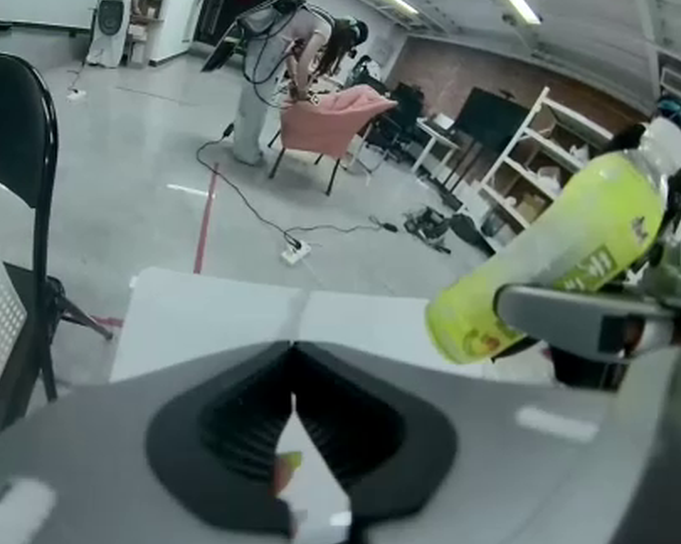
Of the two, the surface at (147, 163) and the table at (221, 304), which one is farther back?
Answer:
the surface at (147, 163)
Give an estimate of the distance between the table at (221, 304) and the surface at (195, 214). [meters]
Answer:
0.884 m
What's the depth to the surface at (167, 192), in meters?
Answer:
1.093 m
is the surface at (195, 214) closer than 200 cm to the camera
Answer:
yes
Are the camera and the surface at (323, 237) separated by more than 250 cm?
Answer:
no
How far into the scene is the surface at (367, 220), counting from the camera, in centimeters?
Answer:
197.7 cm
